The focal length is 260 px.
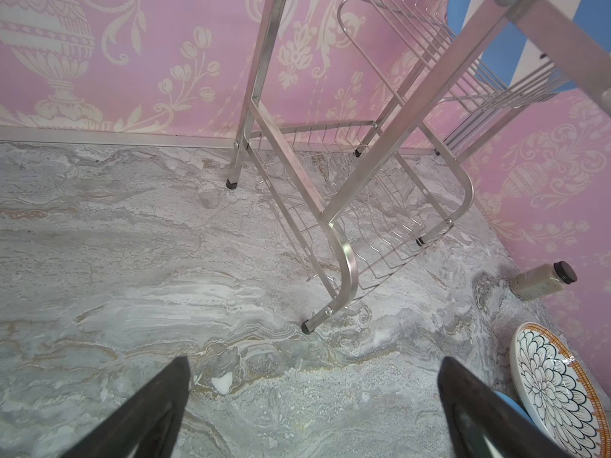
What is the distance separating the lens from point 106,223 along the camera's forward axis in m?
0.31

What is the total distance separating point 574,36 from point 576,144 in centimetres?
69.5

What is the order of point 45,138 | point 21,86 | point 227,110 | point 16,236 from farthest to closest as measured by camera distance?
point 227,110
point 45,138
point 21,86
point 16,236

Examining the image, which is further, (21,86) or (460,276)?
(460,276)

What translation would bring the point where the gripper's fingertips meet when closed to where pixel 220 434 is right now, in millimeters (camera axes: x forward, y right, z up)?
(161, -85, -137)

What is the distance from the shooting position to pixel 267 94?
1.391ft

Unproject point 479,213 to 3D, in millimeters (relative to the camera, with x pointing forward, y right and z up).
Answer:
(695, 483, 42)

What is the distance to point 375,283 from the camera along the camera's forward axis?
1.396 feet

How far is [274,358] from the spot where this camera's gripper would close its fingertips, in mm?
236

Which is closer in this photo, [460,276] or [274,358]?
[274,358]

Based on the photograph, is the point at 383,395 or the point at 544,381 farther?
the point at 544,381

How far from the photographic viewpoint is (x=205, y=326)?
29.6 cm

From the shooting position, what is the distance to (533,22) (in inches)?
4.27

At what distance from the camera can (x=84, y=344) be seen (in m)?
0.25

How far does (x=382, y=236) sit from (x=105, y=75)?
0.47 metres

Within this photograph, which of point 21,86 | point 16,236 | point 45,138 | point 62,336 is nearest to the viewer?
point 62,336

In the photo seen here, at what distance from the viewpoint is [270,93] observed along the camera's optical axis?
16.72 inches

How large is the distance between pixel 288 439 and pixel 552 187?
77.2cm

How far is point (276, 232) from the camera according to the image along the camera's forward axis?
39.5 centimetres

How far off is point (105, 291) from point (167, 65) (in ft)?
0.88

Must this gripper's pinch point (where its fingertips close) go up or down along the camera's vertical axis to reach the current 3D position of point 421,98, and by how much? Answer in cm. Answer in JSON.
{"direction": "up", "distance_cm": 12.0}

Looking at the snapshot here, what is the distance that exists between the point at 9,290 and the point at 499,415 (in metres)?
0.37

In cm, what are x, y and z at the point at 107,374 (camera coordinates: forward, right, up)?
(24.5, -18.1, -12.5)

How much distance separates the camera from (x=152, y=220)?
1.084 feet

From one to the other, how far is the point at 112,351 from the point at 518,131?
914 mm

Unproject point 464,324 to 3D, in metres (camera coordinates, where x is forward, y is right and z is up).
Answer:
(0.464, 0.292, -0.163)

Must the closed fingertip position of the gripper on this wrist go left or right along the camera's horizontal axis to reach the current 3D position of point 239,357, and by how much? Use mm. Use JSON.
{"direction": "left", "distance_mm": 76}
